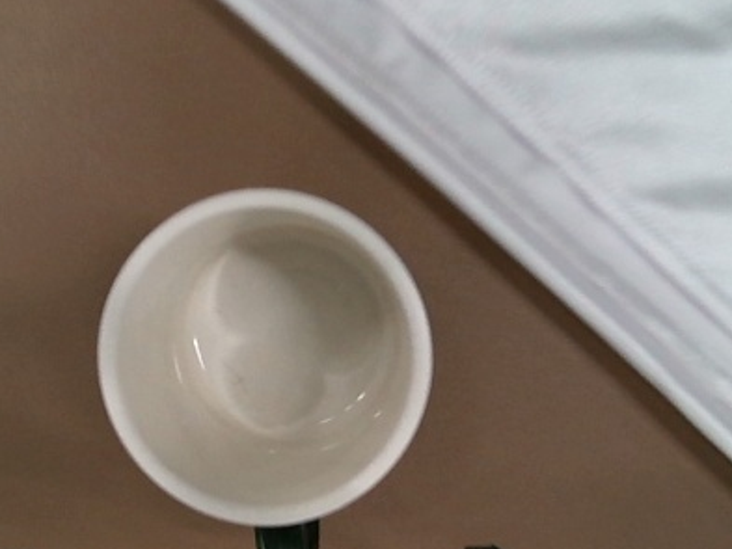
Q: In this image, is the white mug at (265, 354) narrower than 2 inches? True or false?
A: false
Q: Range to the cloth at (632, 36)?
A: 27.1 centimetres
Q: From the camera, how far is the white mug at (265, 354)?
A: 27.5 centimetres
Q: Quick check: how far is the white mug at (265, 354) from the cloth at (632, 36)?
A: 18.4 centimetres
